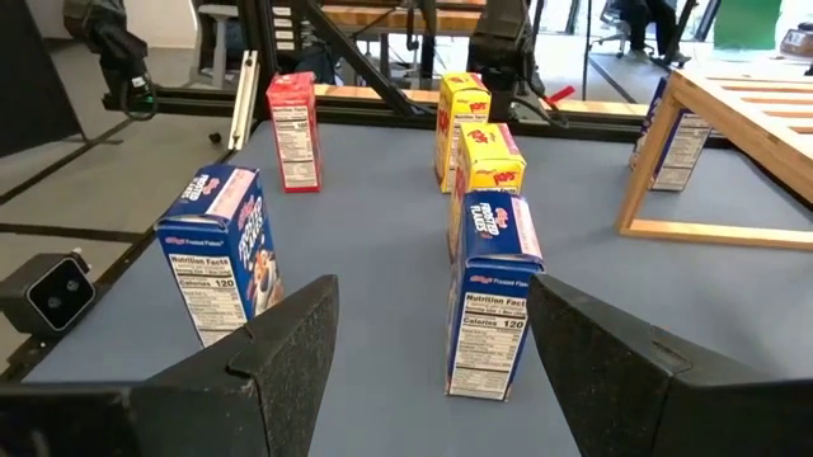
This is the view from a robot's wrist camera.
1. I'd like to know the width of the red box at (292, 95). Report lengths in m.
0.045
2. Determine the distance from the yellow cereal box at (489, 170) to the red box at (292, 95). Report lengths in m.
0.231
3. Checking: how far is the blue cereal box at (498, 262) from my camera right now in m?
0.211
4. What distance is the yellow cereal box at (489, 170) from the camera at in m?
0.310
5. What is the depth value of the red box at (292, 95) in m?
0.423
